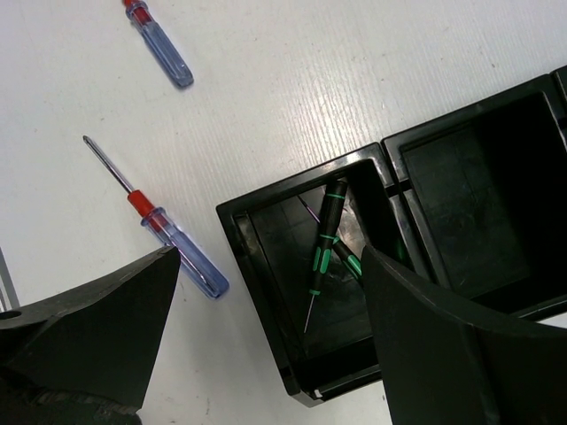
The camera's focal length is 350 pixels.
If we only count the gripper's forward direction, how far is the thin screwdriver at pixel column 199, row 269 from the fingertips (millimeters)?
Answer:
Around 75 mm forward.
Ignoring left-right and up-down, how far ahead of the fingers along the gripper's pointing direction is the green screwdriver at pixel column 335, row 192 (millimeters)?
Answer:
About 117 mm along the axis.
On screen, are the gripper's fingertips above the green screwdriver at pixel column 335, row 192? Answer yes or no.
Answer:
No.
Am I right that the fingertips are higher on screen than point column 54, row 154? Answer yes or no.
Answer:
No.
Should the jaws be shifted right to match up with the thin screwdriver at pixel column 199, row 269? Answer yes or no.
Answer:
no
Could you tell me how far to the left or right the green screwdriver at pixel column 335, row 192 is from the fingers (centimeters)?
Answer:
It comes to 5 cm right.
